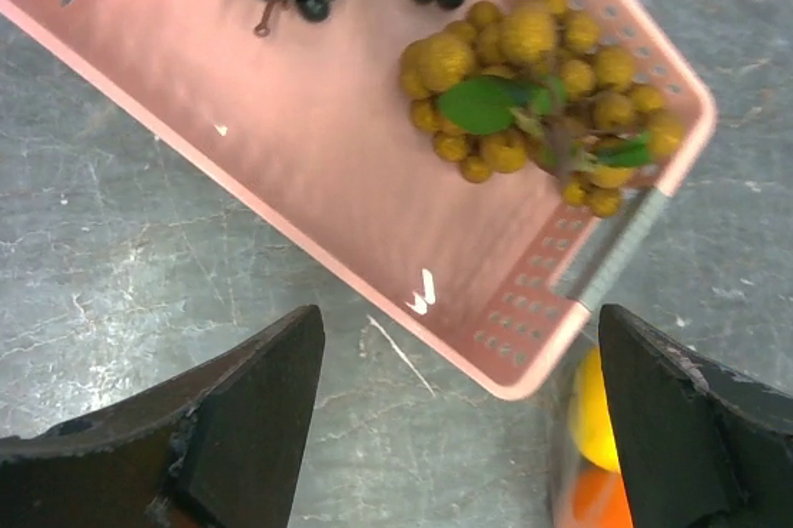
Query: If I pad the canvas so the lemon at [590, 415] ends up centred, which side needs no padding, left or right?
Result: Left.
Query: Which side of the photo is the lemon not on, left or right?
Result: Left.
